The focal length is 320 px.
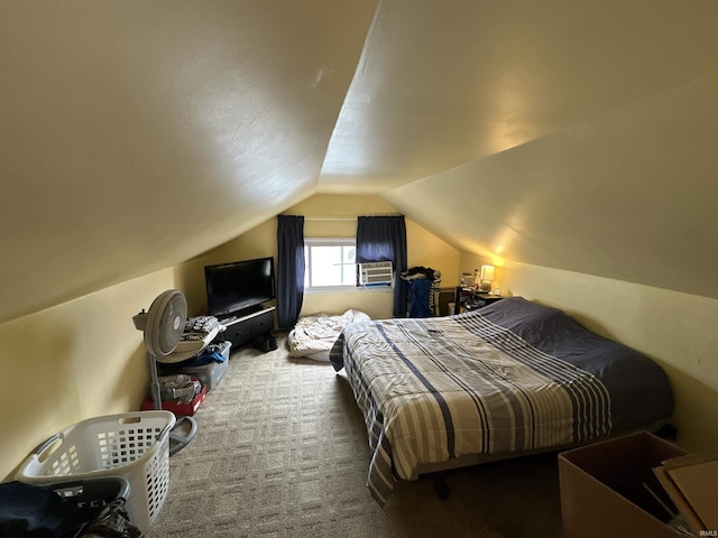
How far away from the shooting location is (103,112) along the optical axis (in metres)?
0.48

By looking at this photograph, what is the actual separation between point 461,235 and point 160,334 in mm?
3258

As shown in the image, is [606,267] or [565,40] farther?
[606,267]

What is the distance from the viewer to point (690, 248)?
5.17ft

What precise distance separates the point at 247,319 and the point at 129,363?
1427 mm

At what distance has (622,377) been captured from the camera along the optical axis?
6.77ft

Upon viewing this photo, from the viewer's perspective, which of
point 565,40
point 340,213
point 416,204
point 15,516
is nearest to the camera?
point 565,40

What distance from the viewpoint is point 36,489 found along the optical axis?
1193 mm

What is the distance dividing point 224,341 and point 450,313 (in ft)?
10.2

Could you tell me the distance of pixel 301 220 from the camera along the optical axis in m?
4.38

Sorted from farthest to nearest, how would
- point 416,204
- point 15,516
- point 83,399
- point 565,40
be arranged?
point 416,204, point 83,399, point 15,516, point 565,40

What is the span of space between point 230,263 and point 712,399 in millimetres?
4068

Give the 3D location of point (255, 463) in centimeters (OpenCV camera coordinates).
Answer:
(-68, 128, 211)

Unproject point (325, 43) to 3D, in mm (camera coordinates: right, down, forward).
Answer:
(-73, -496, 704)

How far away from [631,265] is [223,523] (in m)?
2.88

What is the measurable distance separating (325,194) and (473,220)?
7.17ft

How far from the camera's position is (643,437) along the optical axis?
1.48 metres

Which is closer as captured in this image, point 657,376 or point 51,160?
point 51,160

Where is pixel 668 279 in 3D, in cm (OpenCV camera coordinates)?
(195, 7, 202)

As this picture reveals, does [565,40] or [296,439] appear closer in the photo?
[565,40]

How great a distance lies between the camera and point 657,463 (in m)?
1.45

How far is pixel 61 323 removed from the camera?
171cm

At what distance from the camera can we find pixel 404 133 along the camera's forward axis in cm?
152
